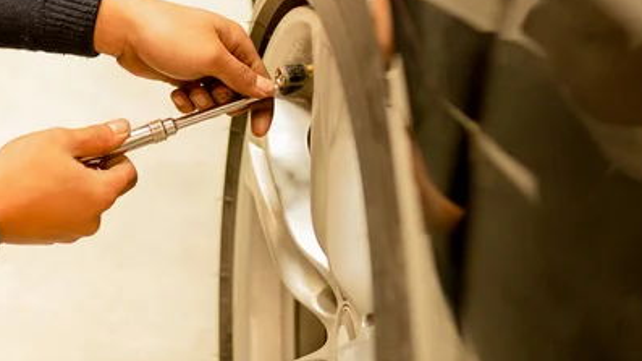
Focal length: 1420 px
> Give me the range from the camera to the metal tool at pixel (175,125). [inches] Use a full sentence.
In this image, the depth of the metal tool at pixel (175,125) is roughly 44.9 in.
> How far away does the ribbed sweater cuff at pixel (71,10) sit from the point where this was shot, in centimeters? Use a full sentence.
The ribbed sweater cuff at pixel (71,10) appears at a camera distance of 121.0 cm.
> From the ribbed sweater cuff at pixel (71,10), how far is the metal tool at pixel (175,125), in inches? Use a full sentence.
In the real scene, the ribbed sweater cuff at pixel (71,10) and the metal tool at pixel (175,125) are separated by 6.2 in, point to point.
